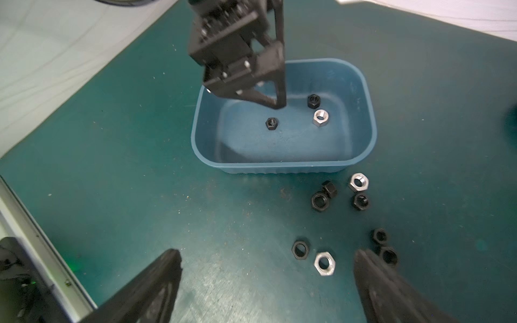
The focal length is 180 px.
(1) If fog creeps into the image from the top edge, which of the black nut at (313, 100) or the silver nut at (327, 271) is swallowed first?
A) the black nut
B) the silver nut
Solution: A
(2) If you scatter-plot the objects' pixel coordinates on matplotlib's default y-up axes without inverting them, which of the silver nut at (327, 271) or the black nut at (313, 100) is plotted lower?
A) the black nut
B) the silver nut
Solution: A
